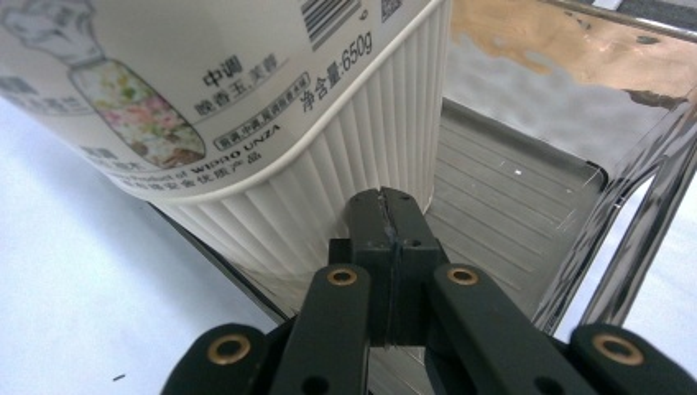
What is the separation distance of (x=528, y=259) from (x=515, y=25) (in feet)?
0.339

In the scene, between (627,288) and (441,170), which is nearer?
(627,288)

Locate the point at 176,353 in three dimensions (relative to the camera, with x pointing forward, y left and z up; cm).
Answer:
(16.7, 8.0, -7.3)

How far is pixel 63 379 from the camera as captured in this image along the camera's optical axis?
0.169 meters

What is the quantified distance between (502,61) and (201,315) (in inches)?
7.49

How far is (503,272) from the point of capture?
162mm

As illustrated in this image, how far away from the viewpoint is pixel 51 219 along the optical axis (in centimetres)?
21.6

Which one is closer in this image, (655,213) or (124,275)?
(655,213)

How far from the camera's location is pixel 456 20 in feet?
0.552

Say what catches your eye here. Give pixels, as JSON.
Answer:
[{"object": "cream pump bottle", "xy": [247, 107]}]

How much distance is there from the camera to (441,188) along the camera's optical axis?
0.187 m

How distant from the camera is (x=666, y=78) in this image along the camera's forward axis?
131 mm

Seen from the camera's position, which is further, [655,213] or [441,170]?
[441,170]

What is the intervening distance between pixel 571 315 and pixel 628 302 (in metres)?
0.077

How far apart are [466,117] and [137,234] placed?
0.199 metres

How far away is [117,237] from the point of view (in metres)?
0.203

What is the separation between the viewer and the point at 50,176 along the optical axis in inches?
9.18

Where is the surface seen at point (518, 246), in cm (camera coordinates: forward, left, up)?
(16.7, -8.0, -2.3)
